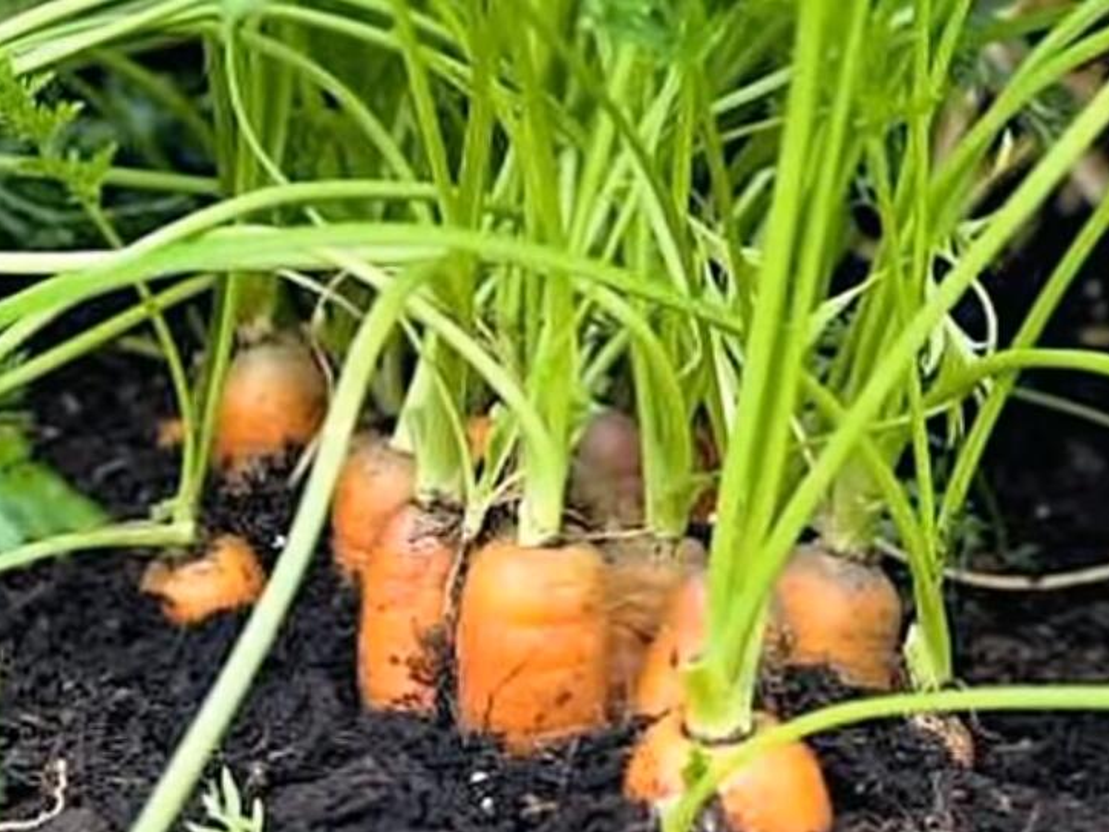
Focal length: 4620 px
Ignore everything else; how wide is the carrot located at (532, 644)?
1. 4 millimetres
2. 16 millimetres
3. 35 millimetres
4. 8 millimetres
3
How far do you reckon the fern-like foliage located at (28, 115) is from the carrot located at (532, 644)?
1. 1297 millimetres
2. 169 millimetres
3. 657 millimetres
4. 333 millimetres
2
